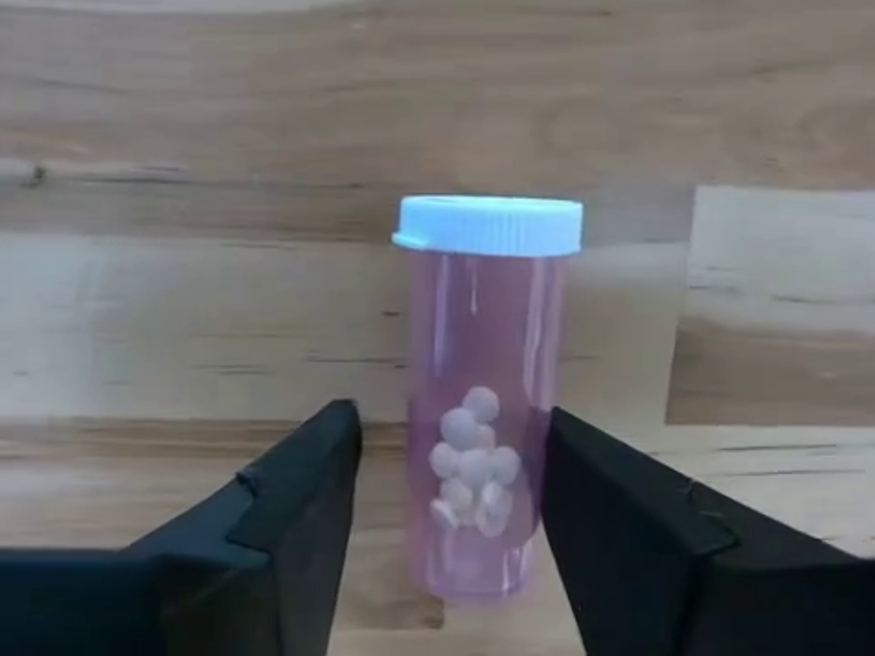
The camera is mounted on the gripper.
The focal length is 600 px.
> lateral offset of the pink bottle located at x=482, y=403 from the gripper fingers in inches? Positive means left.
-0.1
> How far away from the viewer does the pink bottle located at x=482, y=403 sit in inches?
3.5
